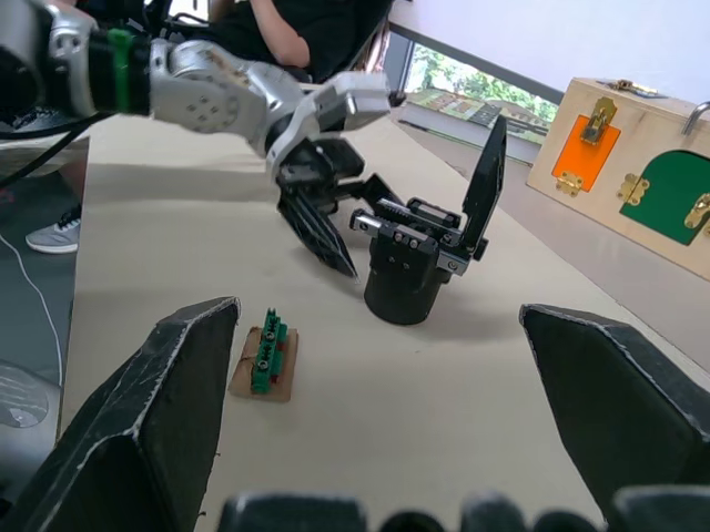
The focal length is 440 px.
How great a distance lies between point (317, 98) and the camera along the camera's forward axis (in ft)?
0.971

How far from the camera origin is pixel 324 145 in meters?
0.319

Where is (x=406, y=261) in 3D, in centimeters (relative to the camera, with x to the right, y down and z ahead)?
(3.0, -0.3, 25.4)

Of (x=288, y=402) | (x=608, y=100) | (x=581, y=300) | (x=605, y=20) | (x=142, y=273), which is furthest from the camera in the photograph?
(x=605, y=20)

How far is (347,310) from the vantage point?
0.930 feet

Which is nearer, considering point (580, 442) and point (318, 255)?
point (580, 442)

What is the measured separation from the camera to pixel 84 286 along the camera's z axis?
10.08 inches

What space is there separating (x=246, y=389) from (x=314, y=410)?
36 millimetres

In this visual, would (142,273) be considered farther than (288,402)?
Yes

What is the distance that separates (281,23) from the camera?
1199 millimetres

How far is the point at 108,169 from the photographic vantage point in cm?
37.1

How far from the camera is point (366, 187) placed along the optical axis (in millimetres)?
343

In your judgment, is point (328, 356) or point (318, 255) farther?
point (318, 255)

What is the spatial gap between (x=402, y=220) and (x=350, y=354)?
0.285ft

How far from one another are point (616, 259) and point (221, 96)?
384mm

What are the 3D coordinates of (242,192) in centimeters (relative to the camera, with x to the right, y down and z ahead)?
(-10.0, -6.6, 38.3)

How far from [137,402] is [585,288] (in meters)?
0.376

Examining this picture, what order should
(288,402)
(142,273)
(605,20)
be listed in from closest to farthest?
(288,402)
(142,273)
(605,20)

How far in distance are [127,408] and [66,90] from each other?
311mm

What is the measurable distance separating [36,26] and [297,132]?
17.4 centimetres

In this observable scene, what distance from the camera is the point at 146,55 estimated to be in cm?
29.4

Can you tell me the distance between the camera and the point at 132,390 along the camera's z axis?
2.48 inches

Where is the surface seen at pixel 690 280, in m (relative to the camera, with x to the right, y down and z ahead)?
(0.321, 0.013, 0.413)
